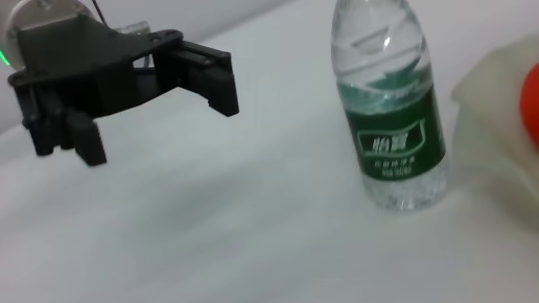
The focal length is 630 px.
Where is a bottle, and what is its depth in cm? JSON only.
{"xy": [382, 69], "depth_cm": 38.4}
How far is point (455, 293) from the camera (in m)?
0.37
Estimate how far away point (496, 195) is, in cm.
42.4
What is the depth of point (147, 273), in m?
0.48
